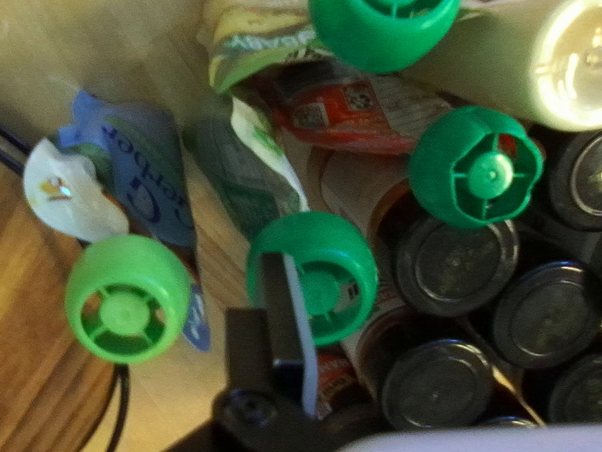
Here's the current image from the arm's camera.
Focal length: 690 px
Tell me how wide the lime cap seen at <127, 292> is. 3 cm, roughly.
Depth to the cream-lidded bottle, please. 18 cm from the camera.
